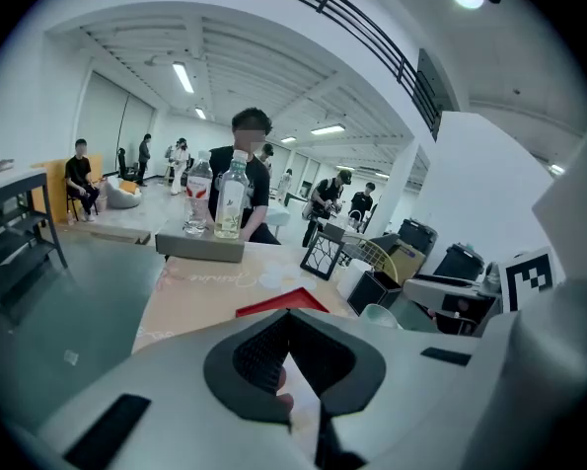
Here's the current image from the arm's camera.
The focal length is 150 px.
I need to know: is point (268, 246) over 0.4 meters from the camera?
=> yes
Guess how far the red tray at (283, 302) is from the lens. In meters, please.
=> roughly 0.33 meters
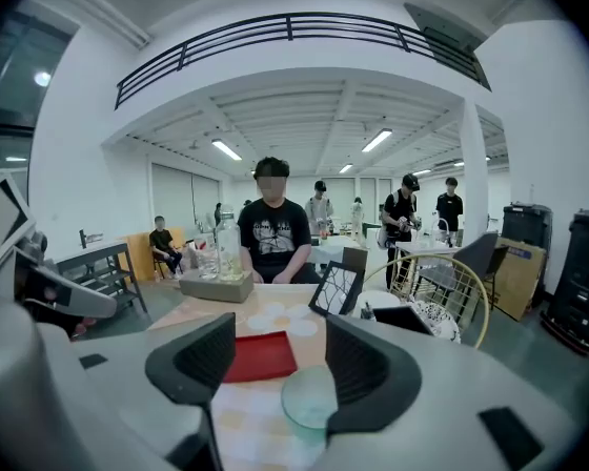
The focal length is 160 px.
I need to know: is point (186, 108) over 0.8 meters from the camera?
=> yes
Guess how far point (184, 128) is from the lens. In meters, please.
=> roughly 2.10 meters
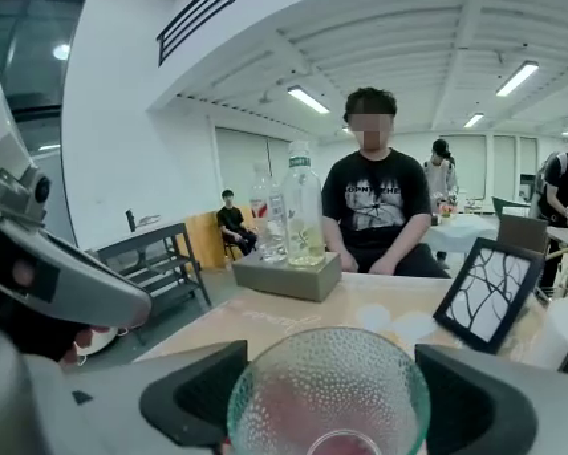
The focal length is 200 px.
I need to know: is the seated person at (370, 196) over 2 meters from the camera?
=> no
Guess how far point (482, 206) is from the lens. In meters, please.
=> roughly 3.57 meters
